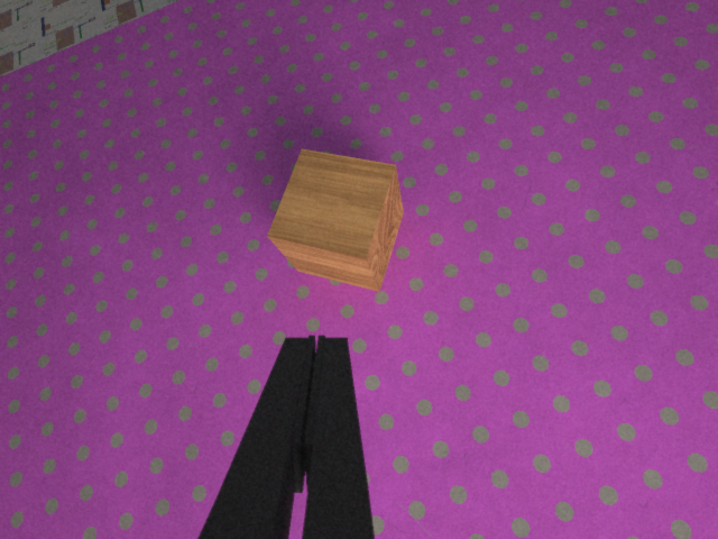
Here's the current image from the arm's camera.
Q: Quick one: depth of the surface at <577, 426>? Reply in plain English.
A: The surface at <577, 426> sits 20.1 centimeters from the camera.
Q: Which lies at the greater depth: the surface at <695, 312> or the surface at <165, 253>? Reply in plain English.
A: Seen from the camera, of the surface at <695, 312> and the surface at <165, 253> the further one is the surface at <165, 253>.
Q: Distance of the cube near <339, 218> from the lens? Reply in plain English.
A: The cube near <339, 218> is at a depth of 20.3 centimeters.
